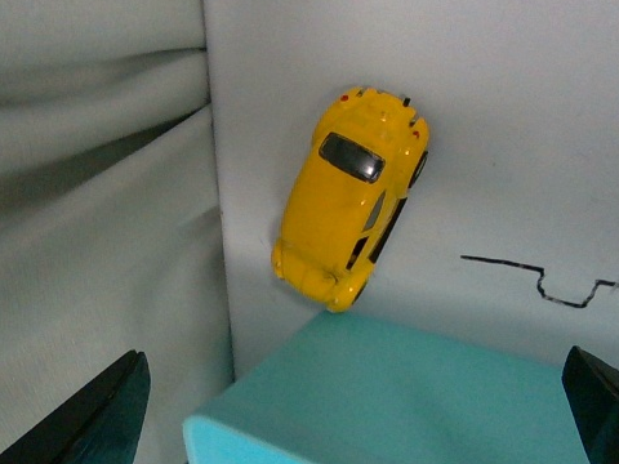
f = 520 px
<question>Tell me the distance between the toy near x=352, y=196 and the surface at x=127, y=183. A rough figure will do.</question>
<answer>9 cm.</answer>
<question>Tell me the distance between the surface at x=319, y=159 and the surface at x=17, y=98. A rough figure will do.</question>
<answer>11 cm.</answer>
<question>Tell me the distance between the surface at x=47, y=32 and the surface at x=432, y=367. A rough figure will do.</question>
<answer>20 cm.</answer>
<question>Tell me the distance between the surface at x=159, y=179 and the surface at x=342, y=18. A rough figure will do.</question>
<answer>11 cm.</answer>
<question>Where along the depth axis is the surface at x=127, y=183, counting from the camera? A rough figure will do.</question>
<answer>21 cm.</answer>
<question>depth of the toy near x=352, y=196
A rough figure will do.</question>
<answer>20 cm.</answer>
